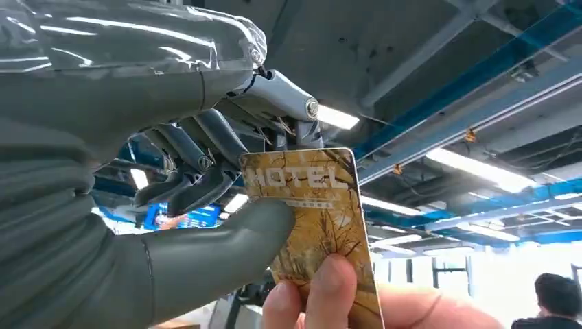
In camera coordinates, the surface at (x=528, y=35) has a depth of 1.95m.
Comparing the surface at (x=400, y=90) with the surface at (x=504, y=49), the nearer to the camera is the surface at (x=504, y=49).
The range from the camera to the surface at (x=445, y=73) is 2.39m.
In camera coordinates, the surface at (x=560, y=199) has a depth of 3.55m.
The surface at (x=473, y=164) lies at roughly 2.96m from the camera.
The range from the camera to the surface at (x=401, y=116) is 2.94m.
